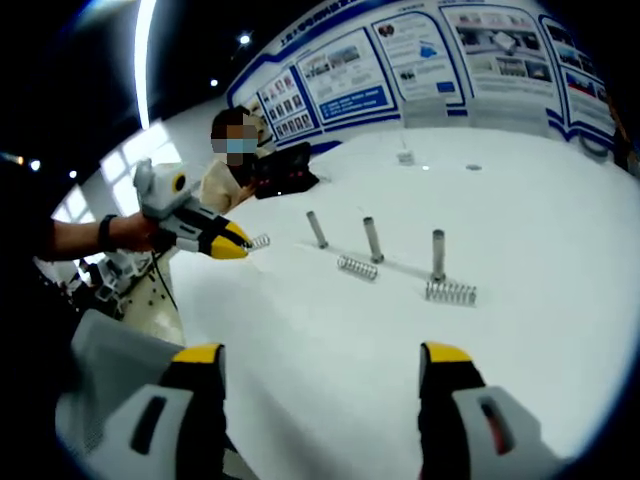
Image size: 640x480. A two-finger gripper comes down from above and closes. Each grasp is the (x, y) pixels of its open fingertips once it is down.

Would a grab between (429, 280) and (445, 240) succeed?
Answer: Yes

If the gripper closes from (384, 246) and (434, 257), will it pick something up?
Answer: No

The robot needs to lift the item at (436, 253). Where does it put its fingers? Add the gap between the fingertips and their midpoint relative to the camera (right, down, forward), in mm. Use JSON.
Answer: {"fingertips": [[422, 257], [455, 258]], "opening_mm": 33, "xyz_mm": [111, 10, 180]}

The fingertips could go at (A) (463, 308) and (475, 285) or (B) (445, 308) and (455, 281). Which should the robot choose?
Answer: A

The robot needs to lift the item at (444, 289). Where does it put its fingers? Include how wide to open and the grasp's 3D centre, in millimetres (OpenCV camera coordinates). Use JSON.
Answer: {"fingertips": [[414, 290], [487, 295]], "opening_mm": 77, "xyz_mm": [122, 44, 171]}

